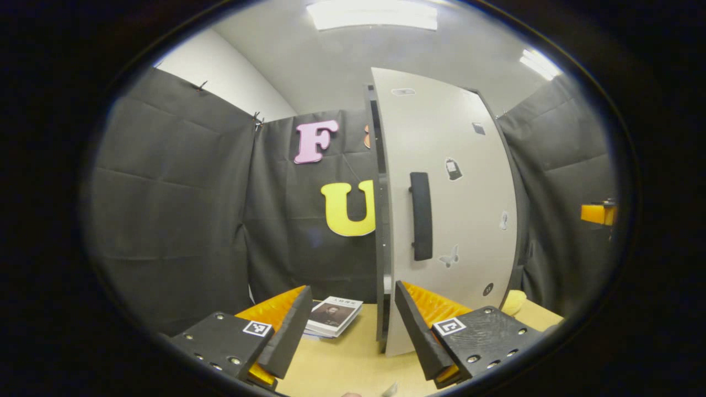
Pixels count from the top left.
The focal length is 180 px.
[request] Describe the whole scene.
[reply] A gripper with black and orange fingers reaches towards a pale grey panel with a black handle and several small stickers, standing on a light wooden surface. Black fabric hangs behind it, with a pink letter F and a yellow letter U on it, and a small stack of printed material lies to the left of the panel. Bright ceiling lights shine overhead.
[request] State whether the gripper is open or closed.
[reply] The gripper is open.
[request] The spot at 335,315: less than 17 inches from camera?
[reply] No
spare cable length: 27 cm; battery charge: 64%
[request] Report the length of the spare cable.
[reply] The spare cable is 27 cm long.
[request] what is distance between the spot at pixel 242,152 and the handle at 421,216
Use a full sentence.
[reply] The straight-line distance between the spot at pixel 242,152 and the handle at 421,216 is 47.6 inches.
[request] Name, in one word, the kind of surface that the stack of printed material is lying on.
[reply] Table
